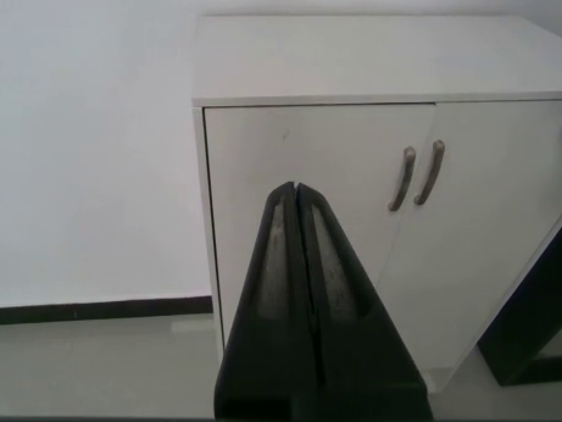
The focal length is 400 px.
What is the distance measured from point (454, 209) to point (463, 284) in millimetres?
168

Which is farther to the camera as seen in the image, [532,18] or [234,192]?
[532,18]

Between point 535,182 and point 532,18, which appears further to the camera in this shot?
point 532,18

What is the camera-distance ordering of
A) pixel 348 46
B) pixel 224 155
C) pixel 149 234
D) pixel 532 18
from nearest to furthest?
pixel 224 155, pixel 348 46, pixel 532 18, pixel 149 234

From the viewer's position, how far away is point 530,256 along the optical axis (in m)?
0.574

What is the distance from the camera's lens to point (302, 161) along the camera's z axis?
401 mm

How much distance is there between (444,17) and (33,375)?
102.9 centimetres

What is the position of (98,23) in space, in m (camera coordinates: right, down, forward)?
(-0.248, -0.253, 0.534)

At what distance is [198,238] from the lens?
0.809 m

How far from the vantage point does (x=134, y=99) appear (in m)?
0.604

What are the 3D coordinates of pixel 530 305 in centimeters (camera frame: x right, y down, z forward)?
(46.9, 17.8, 77.7)

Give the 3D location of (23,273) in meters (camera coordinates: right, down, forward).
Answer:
(-0.545, 0.133, 0.824)

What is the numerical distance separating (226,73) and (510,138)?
29.8cm

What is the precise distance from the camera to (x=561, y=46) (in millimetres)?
500

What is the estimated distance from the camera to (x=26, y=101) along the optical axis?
587 millimetres

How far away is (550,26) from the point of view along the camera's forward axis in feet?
2.064

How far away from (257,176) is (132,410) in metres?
0.656

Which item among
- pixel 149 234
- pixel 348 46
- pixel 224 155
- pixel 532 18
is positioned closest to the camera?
pixel 224 155

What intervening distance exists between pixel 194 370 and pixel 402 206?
25.13 inches

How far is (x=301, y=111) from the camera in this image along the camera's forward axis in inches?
14.33

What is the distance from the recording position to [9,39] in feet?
1.742

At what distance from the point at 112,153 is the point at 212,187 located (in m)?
0.339
